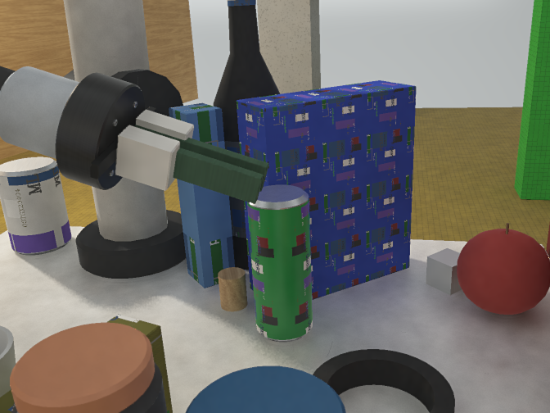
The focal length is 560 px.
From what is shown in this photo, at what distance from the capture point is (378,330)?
1.681 ft

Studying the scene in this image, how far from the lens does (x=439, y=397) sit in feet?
1.279

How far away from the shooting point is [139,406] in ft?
0.842

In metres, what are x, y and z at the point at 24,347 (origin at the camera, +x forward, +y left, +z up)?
(0.515, 0.231, -0.130)

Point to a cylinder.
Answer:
(232, 288)

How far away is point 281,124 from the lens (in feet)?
1.618

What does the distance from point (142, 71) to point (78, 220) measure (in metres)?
2.256

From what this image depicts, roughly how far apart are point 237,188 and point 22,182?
37.7 cm

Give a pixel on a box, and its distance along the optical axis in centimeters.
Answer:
[340,173], 54.0 centimeters

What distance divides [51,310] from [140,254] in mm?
107

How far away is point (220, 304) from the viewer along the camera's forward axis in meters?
0.571

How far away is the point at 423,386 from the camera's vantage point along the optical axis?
0.413 metres

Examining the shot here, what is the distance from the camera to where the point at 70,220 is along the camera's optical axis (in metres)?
2.687

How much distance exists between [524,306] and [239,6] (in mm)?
393

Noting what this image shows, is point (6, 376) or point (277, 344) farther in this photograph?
point (277, 344)

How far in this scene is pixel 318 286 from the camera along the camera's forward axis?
568 mm

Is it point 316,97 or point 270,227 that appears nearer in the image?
point 270,227

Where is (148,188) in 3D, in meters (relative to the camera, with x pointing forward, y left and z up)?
(0.639, 0.144, 0.020)

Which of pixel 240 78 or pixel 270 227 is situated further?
pixel 240 78

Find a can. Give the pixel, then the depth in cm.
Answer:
(33, 205), 68.4 cm
